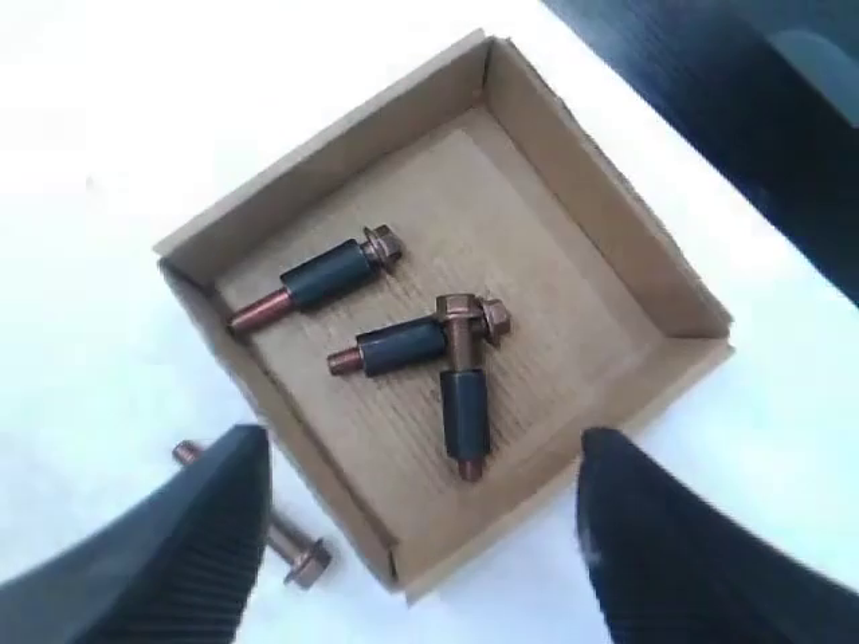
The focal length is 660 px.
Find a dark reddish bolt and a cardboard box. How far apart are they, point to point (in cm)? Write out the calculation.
Dark reddish bolt: pixel (275, 305), depth ≈ 26.8 cm
Cardboard box: pixel (505, 204), depth ≈ 29.2 cm
Offset across the image ≈ 10.6 cm
Depth offset = 29.2 - 26.8 = 2.4 cm
Total distance = sqrt(offset across the image^2 + depth offset^2) = sqrt(10.6^2 + 2.4^2) = 10.9 cm
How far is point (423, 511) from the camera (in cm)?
26.9
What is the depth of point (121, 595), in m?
0.066
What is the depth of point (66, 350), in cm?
27.0
